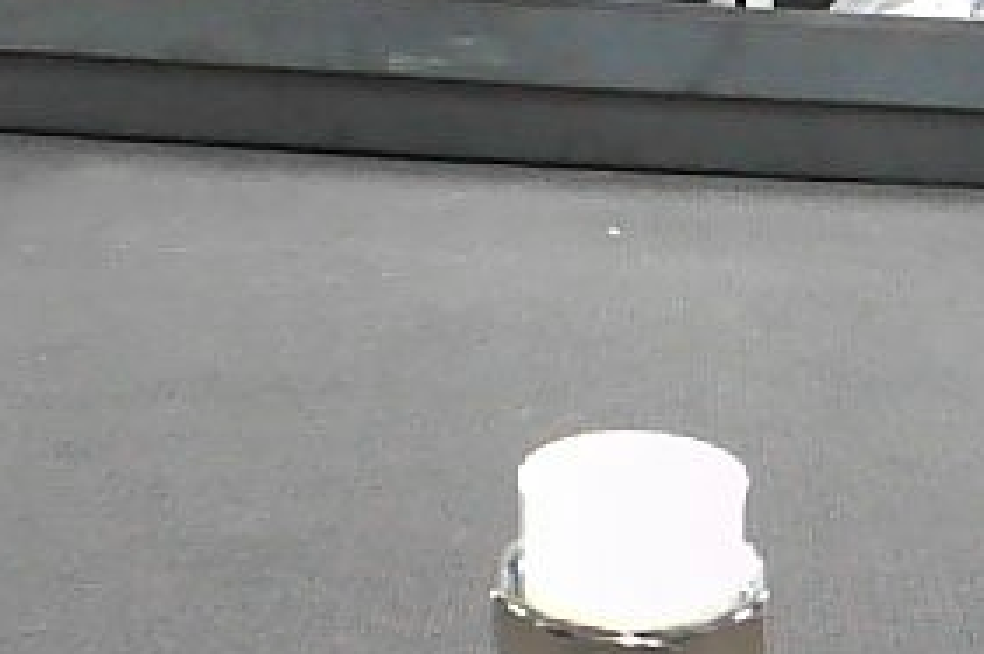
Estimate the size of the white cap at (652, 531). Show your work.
Physical span ≈ 3.6 cm
Endpoints: (520, 531), (744, 531)
Span in pixels = 744 - 520 = 224 px
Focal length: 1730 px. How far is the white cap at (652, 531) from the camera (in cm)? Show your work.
Depth = focal length * physical span / span in pixels = 1730 * 3.6 / 224 = 27.8 cm
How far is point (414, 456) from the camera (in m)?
0.546
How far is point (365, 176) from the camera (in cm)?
84.1
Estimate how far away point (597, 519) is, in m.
0.271
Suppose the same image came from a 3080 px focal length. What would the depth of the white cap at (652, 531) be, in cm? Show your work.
Depth = focal length * physical span / span in pixels = 3080 * 3.6 / 224 = 49.5 cm
